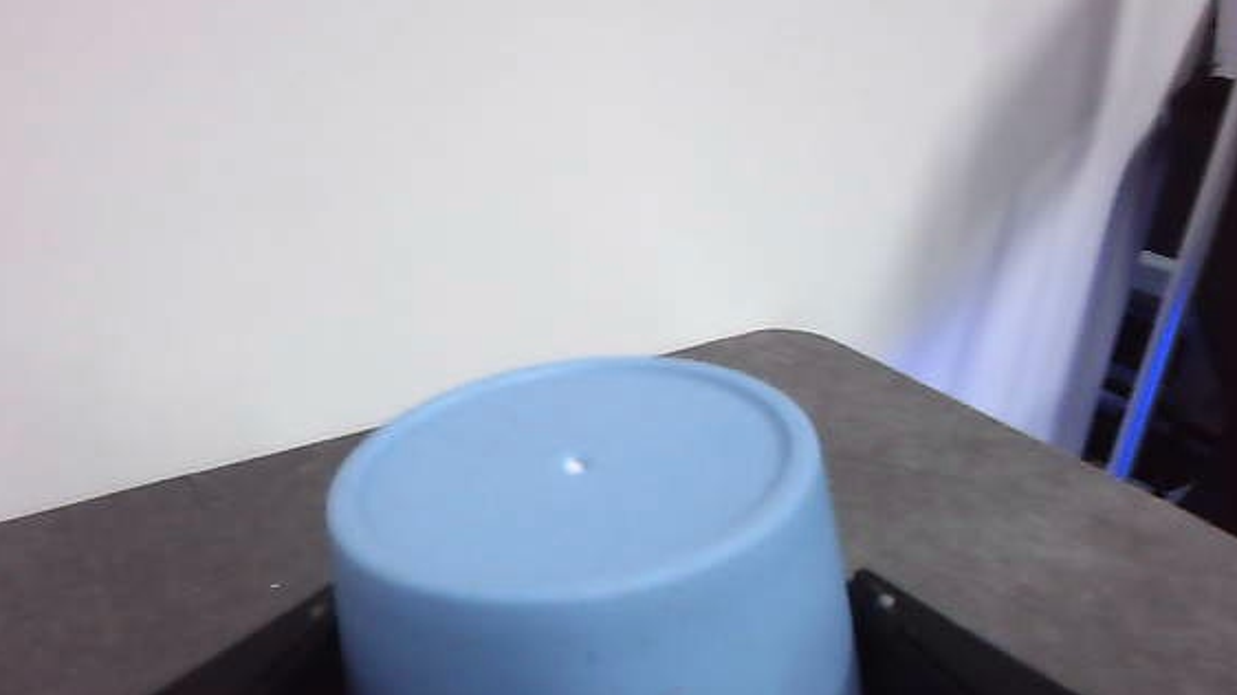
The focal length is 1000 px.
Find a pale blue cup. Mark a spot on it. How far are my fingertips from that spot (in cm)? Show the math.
Where the fingertips would meet: pixel (603, 607), depth ≈ 13.3 cm
Pale blue cup: pixel (595, 625), depth ≈ 9.1 cm
Ahead = object depth − fingertip depth = 9.1 − 13.3 = -4.2 cm
Right of the fingertips ≈ -0.1 cm
Down from the fingertips ≈ -0.7 cm
Total distance = √(ahead² + right² + down²) = √((-4.2)² + (-0.1)² + (-0.7)²) = 4.3 cm
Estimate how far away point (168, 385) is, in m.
0.621
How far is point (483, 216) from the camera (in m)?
0.693
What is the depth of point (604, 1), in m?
0.672
